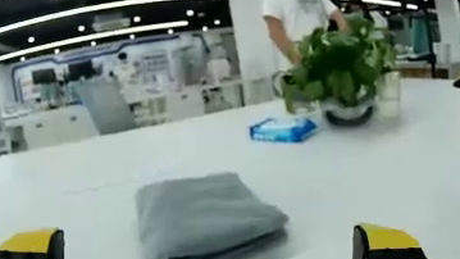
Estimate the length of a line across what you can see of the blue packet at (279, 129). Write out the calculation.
Actual size ≈ 18.7 cm
Opposite edges: (250, 129), (315, 129)
Apparent size = 315 - 250 = 65 px
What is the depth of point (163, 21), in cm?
577.3
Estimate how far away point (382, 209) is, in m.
0.31
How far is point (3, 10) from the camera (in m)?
3.78
